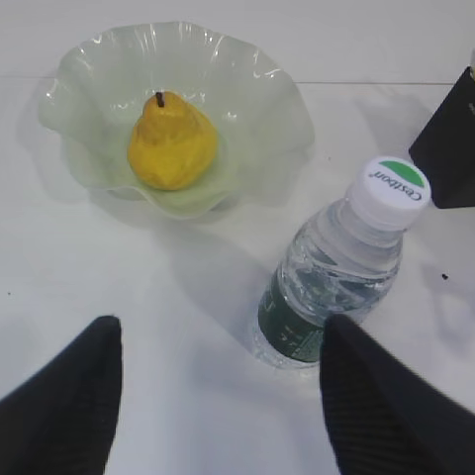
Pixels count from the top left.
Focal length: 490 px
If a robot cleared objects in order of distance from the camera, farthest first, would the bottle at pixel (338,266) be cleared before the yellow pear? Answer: No.
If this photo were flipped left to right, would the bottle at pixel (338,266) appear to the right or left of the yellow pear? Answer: Left.
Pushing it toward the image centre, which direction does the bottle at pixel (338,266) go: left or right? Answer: Left.
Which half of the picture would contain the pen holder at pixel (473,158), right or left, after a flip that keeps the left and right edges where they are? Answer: Right.
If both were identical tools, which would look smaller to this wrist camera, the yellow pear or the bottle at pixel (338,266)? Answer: The yellow pear.
